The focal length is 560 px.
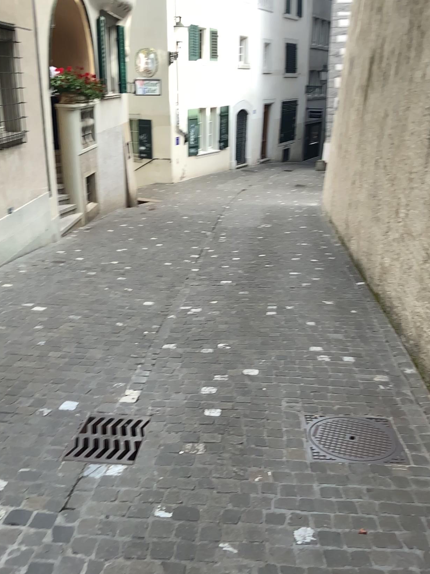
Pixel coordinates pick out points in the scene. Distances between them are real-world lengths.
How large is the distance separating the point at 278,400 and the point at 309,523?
1.17m

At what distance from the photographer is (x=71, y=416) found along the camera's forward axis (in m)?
3.25

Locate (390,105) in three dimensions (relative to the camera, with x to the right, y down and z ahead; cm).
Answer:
(154, -160, 486)

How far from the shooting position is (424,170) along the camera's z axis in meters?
3.80

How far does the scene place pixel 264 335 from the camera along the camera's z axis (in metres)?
4.61

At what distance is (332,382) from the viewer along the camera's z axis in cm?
374

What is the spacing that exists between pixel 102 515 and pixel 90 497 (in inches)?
6.0

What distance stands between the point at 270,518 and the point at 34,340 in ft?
8.67

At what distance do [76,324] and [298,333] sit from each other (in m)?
1.89

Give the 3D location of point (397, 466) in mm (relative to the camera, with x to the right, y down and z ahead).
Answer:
(912, 891, 2801)

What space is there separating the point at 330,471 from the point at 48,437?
4.88 feet

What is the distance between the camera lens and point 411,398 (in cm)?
349

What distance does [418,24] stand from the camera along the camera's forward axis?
4206 millimetres

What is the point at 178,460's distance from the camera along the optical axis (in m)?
2.82

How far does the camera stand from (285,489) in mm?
2590

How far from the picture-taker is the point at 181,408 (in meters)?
3.38

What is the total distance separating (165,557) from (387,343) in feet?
9.07

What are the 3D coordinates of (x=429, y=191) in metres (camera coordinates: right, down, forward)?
(1.42, -0.63, 3.67)
